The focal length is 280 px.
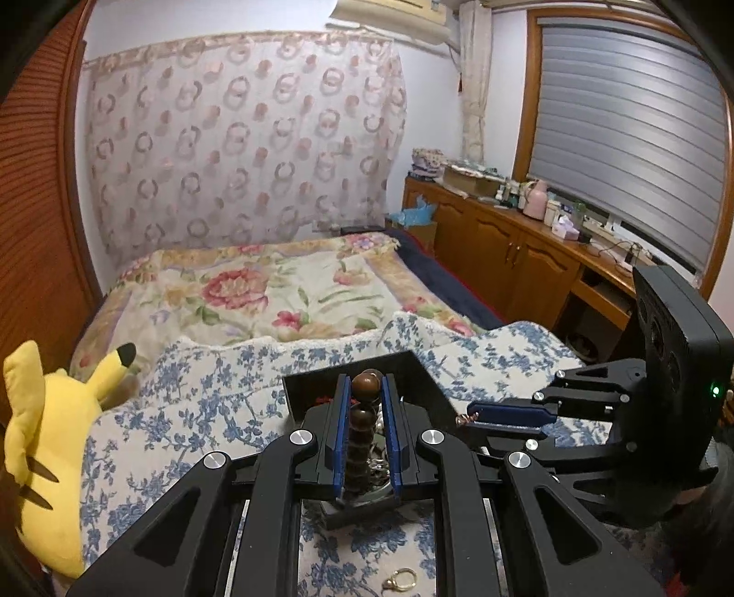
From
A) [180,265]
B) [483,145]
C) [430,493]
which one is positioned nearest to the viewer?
[430,493]

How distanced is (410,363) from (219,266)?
106.7cm

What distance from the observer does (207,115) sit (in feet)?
4.064

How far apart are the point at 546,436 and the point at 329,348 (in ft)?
2.029

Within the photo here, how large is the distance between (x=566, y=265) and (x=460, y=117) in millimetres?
1581

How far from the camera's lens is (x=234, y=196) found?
5.348 feet

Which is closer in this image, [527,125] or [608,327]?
[608,327]

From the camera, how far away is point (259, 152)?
1.543 m

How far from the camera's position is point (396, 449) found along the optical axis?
0.077 m

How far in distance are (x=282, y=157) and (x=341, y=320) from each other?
1.399 metres

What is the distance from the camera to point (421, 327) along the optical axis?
73.5 cm

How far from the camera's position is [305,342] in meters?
0.733

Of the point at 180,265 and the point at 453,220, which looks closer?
the point at 180,265

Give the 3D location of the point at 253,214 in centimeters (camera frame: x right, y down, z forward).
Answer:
(-78.7, -67.8, 176.0)

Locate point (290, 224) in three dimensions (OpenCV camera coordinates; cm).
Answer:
(-55.5, -63.7, 192.7)

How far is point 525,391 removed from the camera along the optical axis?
0.309 meters

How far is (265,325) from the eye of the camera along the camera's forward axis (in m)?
0.790
